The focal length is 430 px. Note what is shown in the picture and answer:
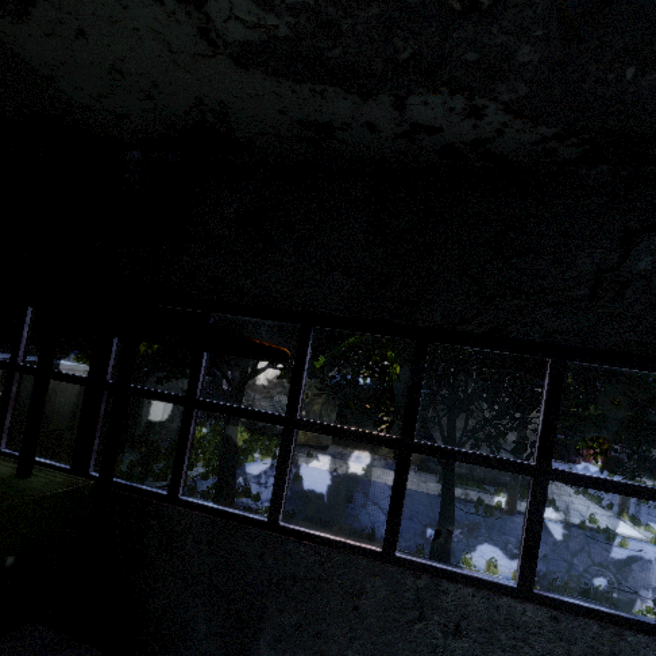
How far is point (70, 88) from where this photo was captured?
4667mm

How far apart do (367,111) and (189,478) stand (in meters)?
14.7

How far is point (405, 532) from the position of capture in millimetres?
13658

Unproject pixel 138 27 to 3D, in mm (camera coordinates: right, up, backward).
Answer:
(-1524, 2381, -3667)

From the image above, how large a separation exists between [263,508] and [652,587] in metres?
12.0

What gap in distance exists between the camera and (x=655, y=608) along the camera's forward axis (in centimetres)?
1089

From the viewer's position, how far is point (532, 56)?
3289mm

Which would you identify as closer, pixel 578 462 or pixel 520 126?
pixel 520 126

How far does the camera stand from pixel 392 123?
4.33m

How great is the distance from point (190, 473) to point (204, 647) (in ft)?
42.0

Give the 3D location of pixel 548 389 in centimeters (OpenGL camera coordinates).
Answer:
(216, -62, -423)

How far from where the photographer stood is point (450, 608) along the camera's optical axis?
4.05 metres

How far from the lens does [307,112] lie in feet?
14.4

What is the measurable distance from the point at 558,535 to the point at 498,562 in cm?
581

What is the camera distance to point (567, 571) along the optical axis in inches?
493

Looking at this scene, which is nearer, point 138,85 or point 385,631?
point 385,631

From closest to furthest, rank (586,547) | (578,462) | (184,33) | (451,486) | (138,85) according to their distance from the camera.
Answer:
(184,33) < (138,85) < (451,486) < (586,547) < (578,462)

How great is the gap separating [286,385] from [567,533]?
17.6 meters

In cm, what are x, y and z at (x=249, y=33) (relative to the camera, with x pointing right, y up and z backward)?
(-61, 225, -353)

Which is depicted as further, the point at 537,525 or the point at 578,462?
the point at 578,462

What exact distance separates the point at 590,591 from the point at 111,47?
14.4 metres

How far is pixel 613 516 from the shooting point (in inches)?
847

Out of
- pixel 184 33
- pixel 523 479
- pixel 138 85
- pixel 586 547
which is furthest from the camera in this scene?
pixel 523 479
